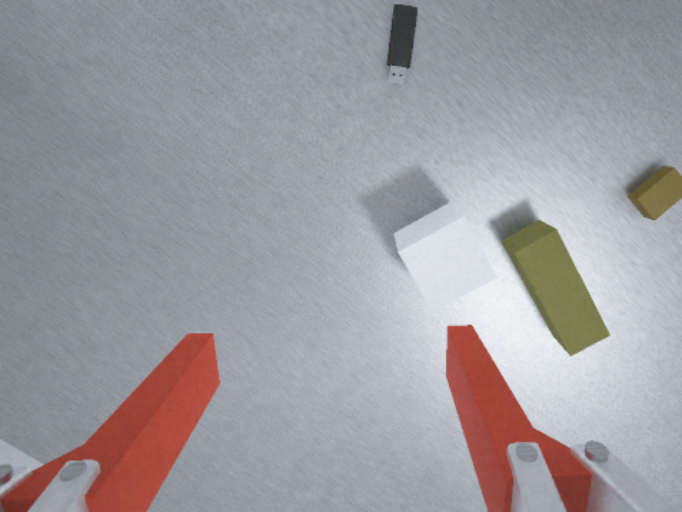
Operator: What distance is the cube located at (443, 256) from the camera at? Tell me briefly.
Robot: Depth: 11.2 inches.
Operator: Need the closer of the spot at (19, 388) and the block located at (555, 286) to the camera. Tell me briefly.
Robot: The block located at (555, 286) is closer to the camera.
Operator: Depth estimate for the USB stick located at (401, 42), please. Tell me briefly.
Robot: Maybe 11.2 inches.
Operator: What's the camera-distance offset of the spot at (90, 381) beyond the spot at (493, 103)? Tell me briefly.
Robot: Close to 4.0 inches.
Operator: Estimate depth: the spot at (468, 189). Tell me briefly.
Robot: It's roughly 12.7 inches from the lens.
